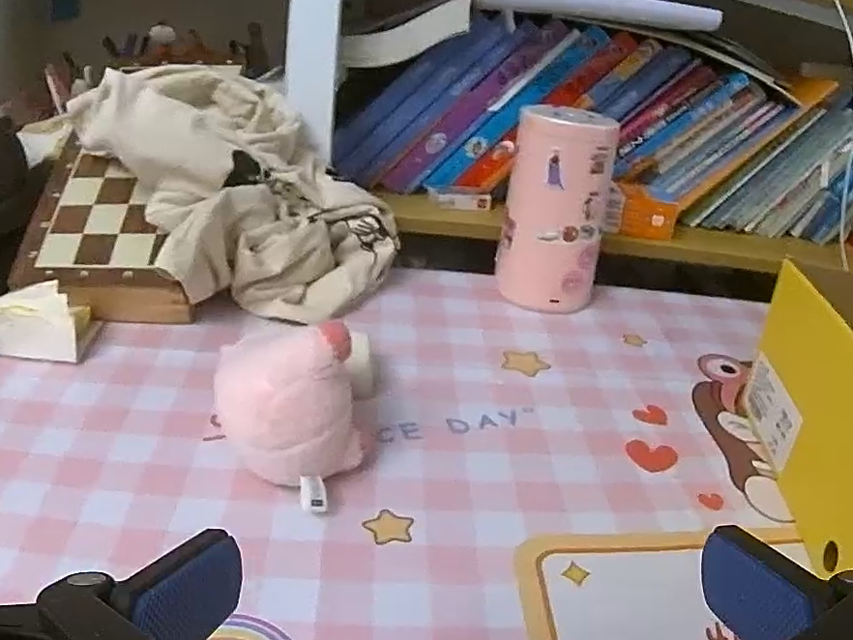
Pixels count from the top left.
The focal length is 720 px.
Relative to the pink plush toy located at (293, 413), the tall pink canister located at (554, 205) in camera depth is farther.
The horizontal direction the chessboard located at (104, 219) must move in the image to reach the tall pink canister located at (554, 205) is right.
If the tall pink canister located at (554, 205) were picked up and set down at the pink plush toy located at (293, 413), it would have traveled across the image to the left.
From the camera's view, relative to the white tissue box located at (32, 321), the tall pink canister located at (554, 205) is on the right.
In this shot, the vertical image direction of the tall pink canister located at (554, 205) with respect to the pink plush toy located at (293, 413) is up.
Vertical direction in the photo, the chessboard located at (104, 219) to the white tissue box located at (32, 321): down.
